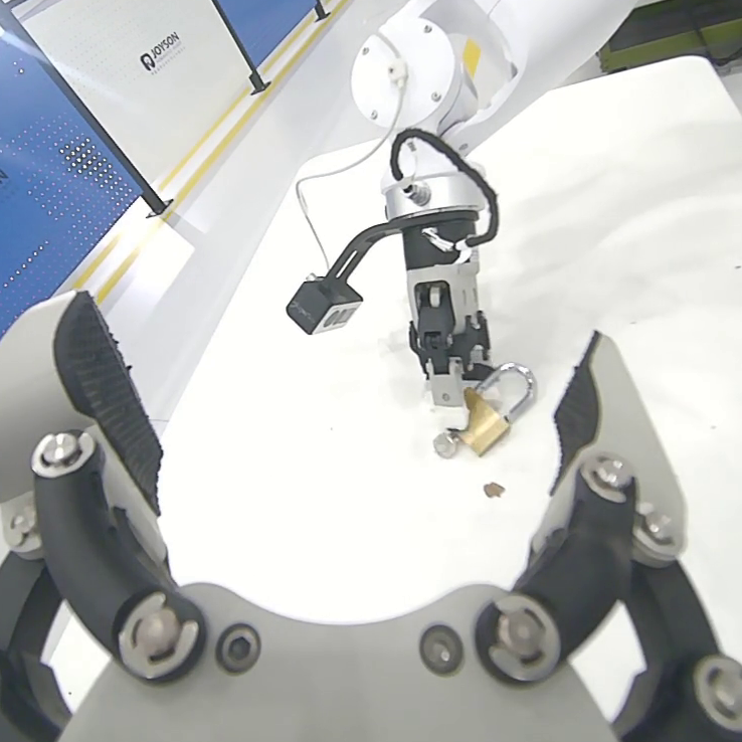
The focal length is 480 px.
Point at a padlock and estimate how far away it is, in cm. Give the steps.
Location: (489, 426)
Edges: (446, 457), (524, 366)
Size in the image = √((524 − 446)² + (457 − 366)²) = 120 px
Real size ≈ 9.6 cm
Depth = focal length × real size ÷ size in the image = 480 × 9.6 ÷ 120 = 38.4 cm
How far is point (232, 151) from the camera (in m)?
2.883
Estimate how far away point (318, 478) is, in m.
0.396
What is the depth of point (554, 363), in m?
0.380
